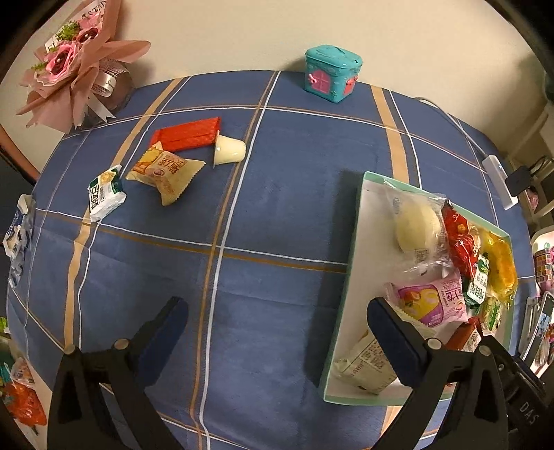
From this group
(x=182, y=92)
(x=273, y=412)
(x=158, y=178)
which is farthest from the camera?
(x=182, y=92)

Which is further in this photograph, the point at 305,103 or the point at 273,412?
the point at 305,103

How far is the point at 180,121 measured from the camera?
288 millimetres

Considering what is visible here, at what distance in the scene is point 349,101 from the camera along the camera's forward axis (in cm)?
30.3

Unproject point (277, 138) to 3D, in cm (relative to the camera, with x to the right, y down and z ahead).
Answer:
(0.2, -13.4, 26.5)

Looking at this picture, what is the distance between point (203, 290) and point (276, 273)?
0.248 ft

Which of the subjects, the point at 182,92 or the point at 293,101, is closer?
the point at 293,101

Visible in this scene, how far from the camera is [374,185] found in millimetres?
216

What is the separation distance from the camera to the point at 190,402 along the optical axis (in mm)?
157

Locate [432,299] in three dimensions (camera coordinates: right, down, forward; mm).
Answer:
(146, 58, 153)

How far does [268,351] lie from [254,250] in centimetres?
10.2

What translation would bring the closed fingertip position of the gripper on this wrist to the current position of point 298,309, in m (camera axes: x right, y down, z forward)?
(0.021, 0.033, 0.063)

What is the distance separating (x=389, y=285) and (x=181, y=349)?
216 mm

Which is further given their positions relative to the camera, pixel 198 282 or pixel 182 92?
pixel 182 92

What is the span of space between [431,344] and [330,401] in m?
0.121

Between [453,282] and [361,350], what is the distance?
123mm

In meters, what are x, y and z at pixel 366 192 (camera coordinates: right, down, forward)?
(0.103, -0.051, 0.224)

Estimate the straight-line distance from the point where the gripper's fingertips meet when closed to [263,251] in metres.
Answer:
0.087

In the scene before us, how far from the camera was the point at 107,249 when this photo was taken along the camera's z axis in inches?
8.48

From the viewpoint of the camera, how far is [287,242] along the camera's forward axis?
217 millimetres

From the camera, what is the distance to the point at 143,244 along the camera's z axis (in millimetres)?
218

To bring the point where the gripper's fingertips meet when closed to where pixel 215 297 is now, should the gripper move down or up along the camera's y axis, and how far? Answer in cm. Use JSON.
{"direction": "down", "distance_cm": 2.3}

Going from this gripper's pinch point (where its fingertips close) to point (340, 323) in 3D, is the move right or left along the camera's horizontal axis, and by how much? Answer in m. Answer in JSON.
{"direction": "right", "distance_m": 0.055}

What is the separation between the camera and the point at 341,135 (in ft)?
0.878

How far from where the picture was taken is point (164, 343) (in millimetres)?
75

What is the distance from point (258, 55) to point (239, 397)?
1.796 ft

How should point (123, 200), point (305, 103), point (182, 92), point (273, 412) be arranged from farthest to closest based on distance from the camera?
point (182, 92) → point (305, 103) → point (123, 200) → point (273, 412)
